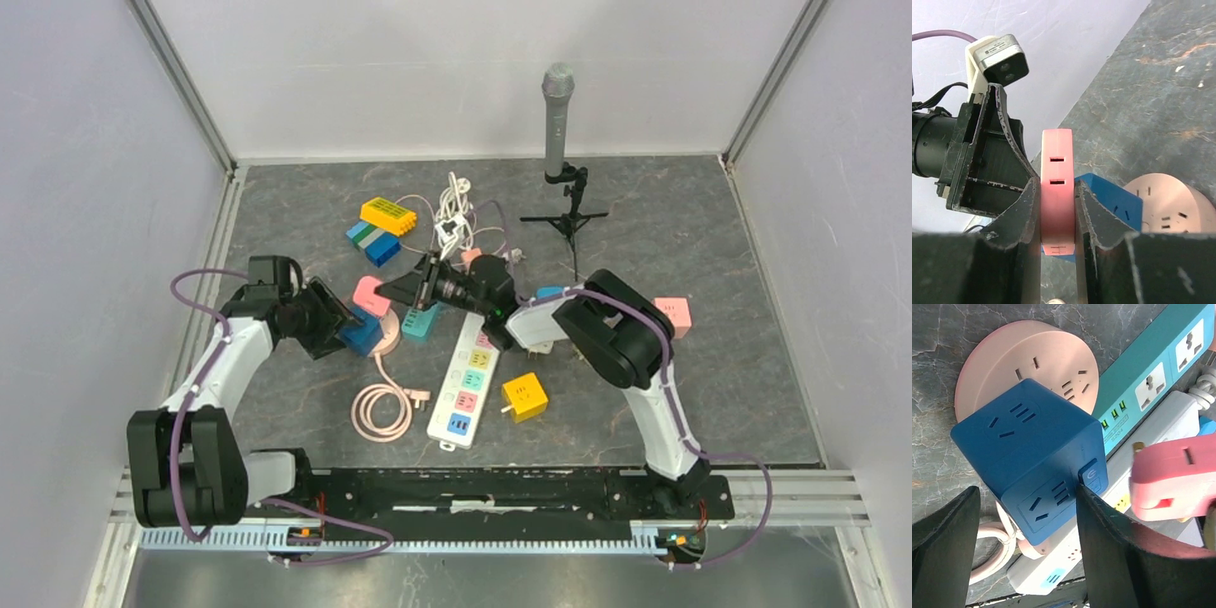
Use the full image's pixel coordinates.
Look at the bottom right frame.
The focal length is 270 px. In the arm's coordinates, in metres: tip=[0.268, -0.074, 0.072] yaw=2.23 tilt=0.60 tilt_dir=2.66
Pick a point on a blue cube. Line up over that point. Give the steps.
Blue cube: pixel (1028, 456)
Going straight down, the gripper lands at: (1026, 490)
Offset right in the image ≈ -0.005 m
Offset up in the image ≈ 0.031 m
Image right, in the arm's axes = (cos(yaw), sin(yaw)) = (cos(2.23), sin(2.23)) = (-0.612, 0.790)
Image up, in the arm's axes = (-sin(yaw), cos(yaw)) = (-0.790, -0.612)
Move = offset right * image right + offset up * image up = -0.005 * (-0.612, 0.790) + 0.031 * (-0.790, -0.612) = (-0.021, -0.023) m
Target = tip + move = (0.268, -0.074) + (-0.021, -0.023) = (0.247, -0.097) m
Length of the move = sqrt((-0.021)^2 + (-0.023)^2) = 0.031 m
Lined up before the move (within 0.02 m)? 0.031 >= 0.02, so no
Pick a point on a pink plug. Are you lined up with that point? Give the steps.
Pink plug: pixel (1209, 472)
Going straight down, the gripper lands at: (1026, 490)
Offset right in the image ≈ 0.041 m
Offset up in the image ≈ 0.039 m
Image right, in the arm's axes = (cos(yaw), sin(yaw)) = (cos(2.23), sin(2.23)) = (-0.612, 0.790)
Image up, in the arm's axes = (-sin(yaw), cos(yaw)) = (-0.790, -0.612)
Move = offset right * image right + offset up * image up = 0.041 * (-0.612, 0.790) + 0.039 * (-0.790, -0.612) = (-0.056, 0.009) m
Target = tip + move = (0.268, -0.074) + (-0.056, 0.009) = (0.212, -0.065) m
Length of the move = sqrt((-0.056)^2 + 0.009^2) = 0.057 m
Lined up (within 0.02 m)? 0.057 >= 0.02, so no
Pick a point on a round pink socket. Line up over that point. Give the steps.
Round pink socket: pixel (1028, 367)
Going straight down, the gripper lands at: (1026, 490)
Offset right in the image ≈ 0.027 m
Offset up in the image ≈ 0.051 m
Image right, in the arm's axes = (cos(yaw), sin(yaw)) = (cos(2.23), sin(2.23)) = (-0.612, 0.790)
Image up, in the arm's axes = (-sin(yaw), cos(yaw)) = (-0.790, -0.612)
Move = offset right * image right + offset up * image up = 0.027 * (-0.612, 0.790) + 0.051 * (-0.790, -0.612) = (-0.057, -0.010) m
Target = tip + move = (0.268, -0.074) + (-0.057, -0.010) = (0.211, -0.084) m
Length of the move = sqrt((-0.057)^2 + (-0.010)^2) = 0.058 m
Lined up before the move (within 0.02 m)? 0.058 >= 0.02, so no
